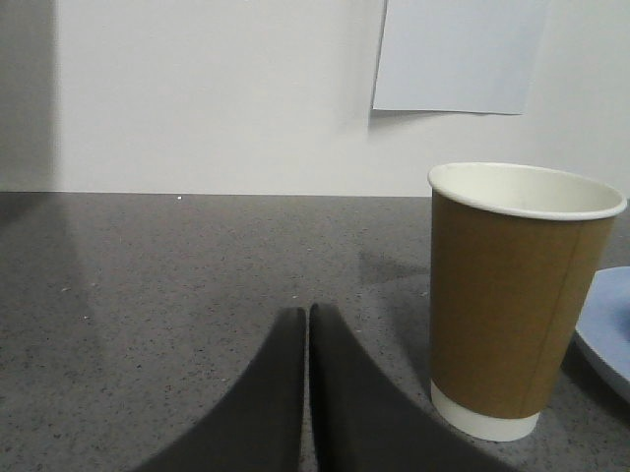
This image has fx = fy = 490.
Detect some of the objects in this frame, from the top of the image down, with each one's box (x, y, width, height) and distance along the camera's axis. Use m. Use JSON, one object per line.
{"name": "white paper sheet", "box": [373, 0, 175, 114], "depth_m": 0.585}
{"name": "brown paper cup", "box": [429, 163, 198, 278], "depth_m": 0.212}

